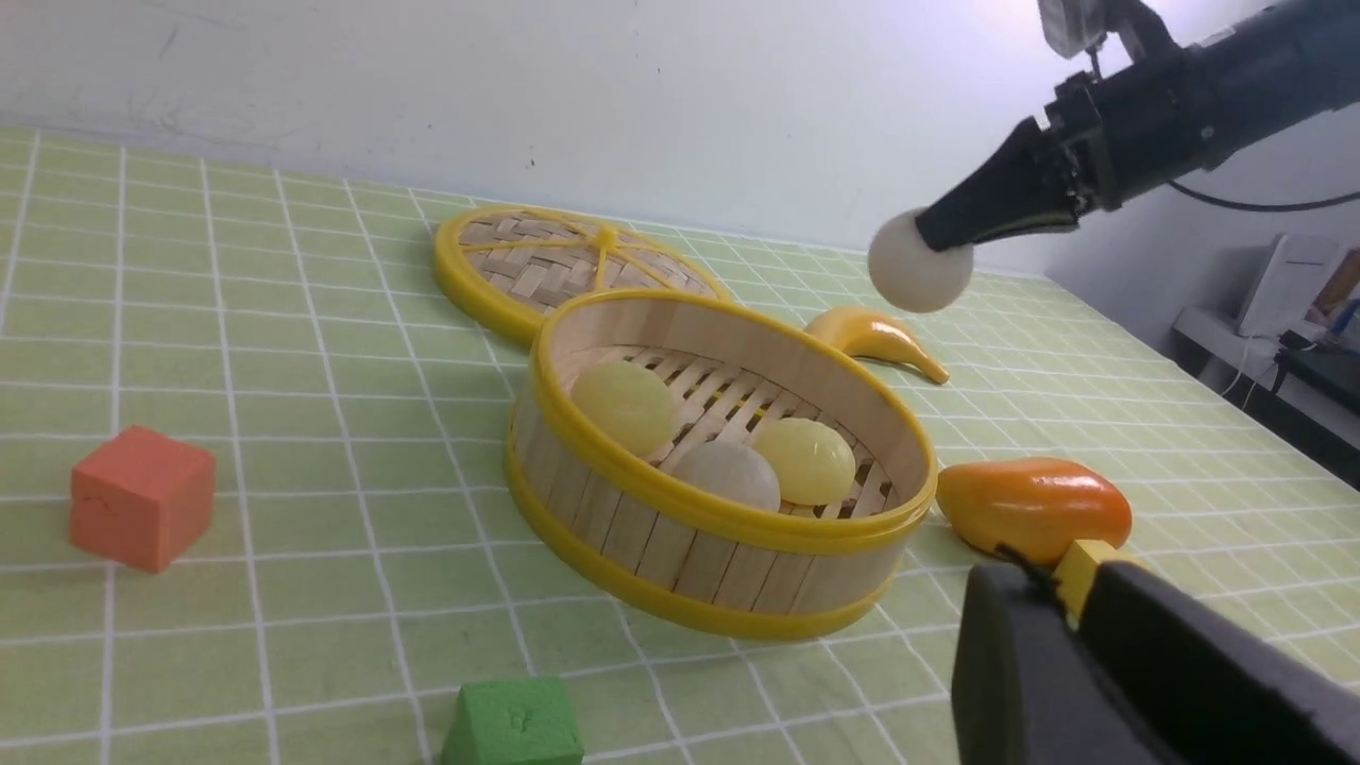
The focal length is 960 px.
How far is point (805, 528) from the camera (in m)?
0.41
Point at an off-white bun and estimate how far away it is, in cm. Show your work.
Pixel: (918, 277)
Opposite edges: (876, 234), (958, 295)
Size in the image = √((958 − 876)² + (295 − 234)²) = 102 px
Actual size ≈ 5.5 cm
Distance from the camera = focal length × actual size / size in the image = 960 × 5.5 / 102 = 51.8 cm
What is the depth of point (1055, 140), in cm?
45.4
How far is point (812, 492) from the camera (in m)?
0.47
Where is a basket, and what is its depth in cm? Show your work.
Pixel: (758, 575)
Opposite edges: (525, 388), (902, 546)
Size in the image = √((902 − 525)² + (546 − 388)²) = 409 px
Actual size ≈ 19.3 cm
Distance from the camera = focal length × actual size / size in the image = 960 × 19.3 / 409 = 45.3 cm
